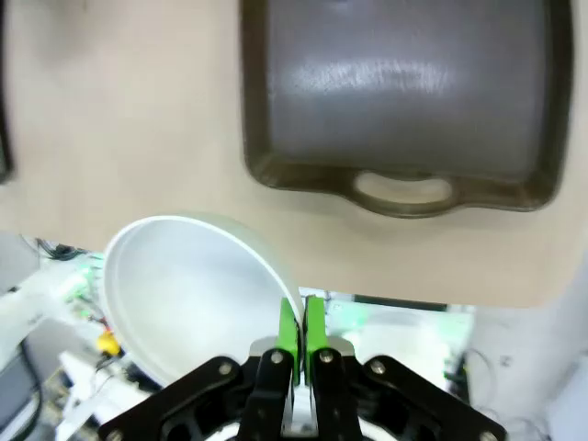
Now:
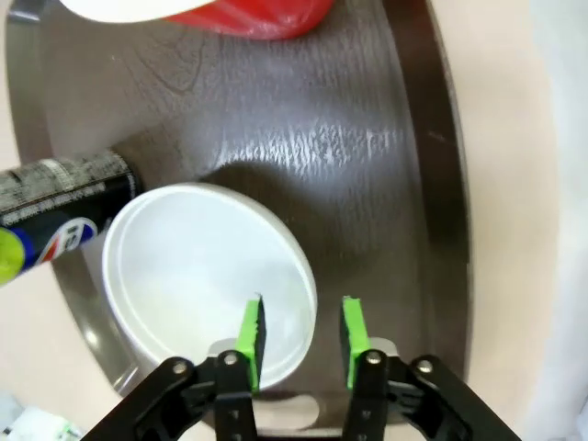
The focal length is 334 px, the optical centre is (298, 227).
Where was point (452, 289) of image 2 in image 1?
[557, 100]
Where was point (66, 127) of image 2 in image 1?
out of view
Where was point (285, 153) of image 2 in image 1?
out of view
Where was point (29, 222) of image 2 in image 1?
out of view
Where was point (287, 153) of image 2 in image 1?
out of view
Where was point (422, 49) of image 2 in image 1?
out of view
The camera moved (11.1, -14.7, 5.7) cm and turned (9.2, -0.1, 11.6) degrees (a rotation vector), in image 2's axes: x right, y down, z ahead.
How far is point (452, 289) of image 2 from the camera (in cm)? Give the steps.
In image 1: (557, 100)
Lens distortion: too large to triangulate
Estimated depth ≈ 16.4 cm
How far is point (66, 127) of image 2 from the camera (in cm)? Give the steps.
In image 1: out of view, so can't triangulate
Estimated depth ≈ 19.5 cm
